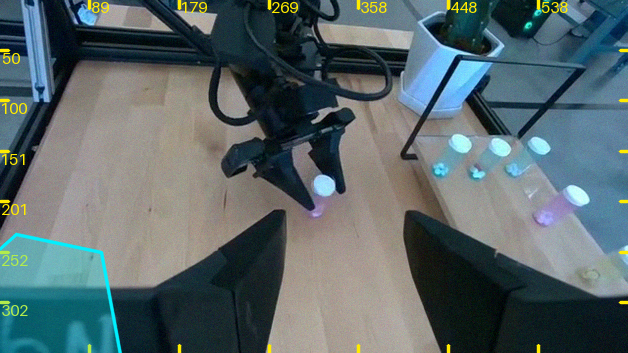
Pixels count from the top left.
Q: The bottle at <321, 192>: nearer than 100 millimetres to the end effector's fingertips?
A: no
